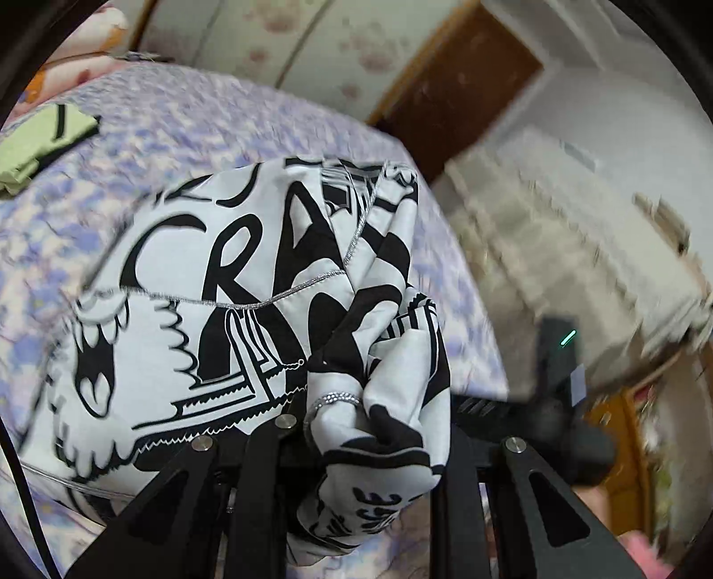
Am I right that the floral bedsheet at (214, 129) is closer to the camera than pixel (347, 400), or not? No.
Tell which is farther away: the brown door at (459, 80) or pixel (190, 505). the brown door at (459, 80)
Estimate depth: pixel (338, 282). It's 0.144 meters away.
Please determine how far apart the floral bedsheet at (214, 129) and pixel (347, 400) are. Close to 0.726 meters.
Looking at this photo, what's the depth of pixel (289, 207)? Pixel (289, 207) sits about 0.164 meters away.
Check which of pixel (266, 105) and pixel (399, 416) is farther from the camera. My answer is pixel (266, 105).
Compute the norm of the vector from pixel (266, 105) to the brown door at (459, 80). It comes to 2.339 meters.
